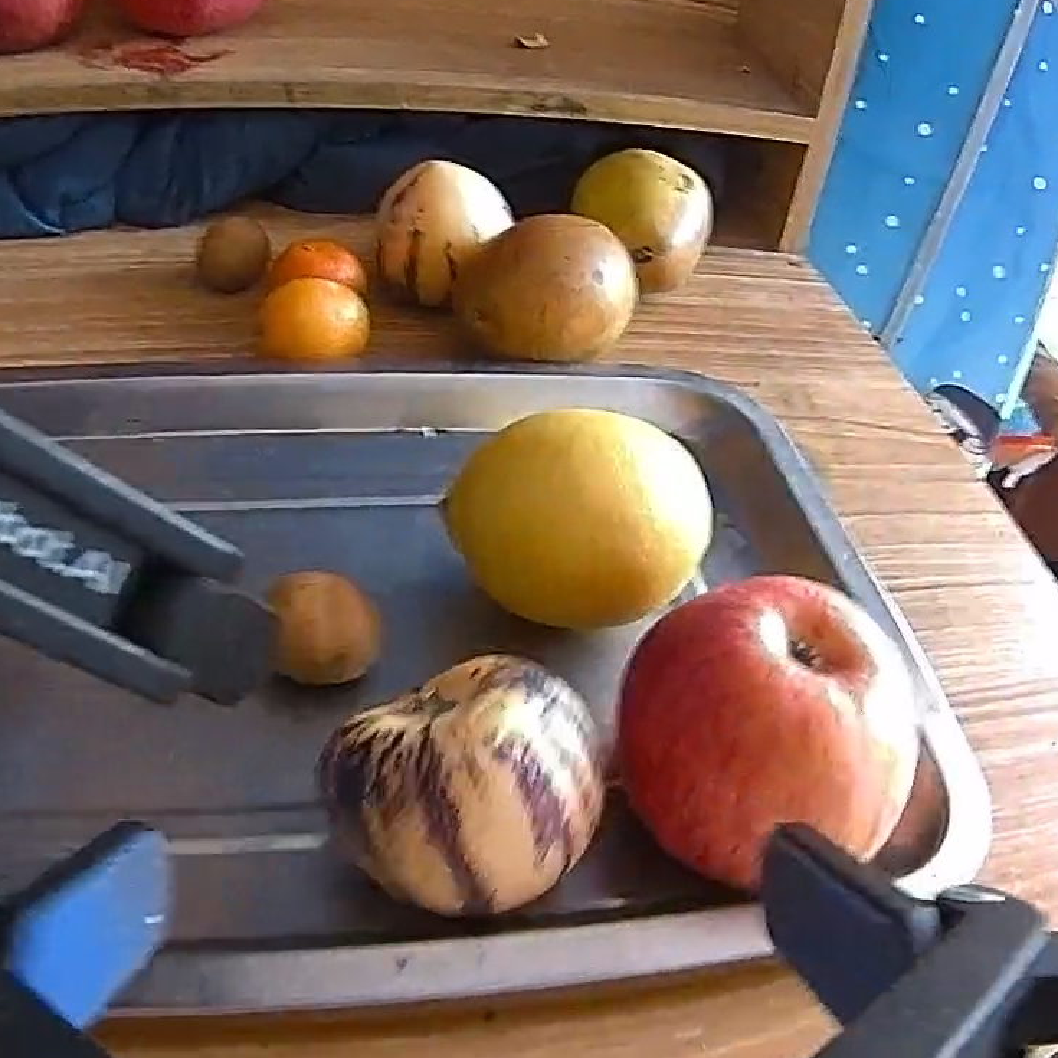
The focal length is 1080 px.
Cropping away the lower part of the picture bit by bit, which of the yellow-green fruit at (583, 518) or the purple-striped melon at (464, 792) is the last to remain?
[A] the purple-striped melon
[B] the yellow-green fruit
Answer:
B
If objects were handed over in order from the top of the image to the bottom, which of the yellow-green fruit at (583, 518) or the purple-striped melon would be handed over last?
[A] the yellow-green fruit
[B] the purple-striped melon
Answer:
B
